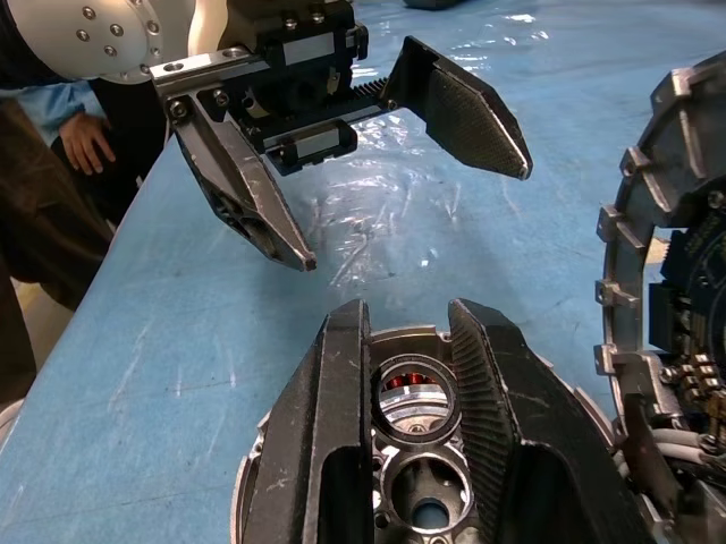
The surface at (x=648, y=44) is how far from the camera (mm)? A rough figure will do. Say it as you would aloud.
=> four hundred forty-six millimetres
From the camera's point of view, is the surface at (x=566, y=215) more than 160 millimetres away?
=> yep
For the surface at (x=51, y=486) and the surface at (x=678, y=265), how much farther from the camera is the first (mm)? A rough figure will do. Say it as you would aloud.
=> seventy-three millimetres
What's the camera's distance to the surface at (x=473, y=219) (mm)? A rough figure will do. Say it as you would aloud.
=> two hundred fifty-three millimetres
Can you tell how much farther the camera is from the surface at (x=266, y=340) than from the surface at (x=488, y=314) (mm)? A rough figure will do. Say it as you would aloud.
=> one hundred twelve millimetres
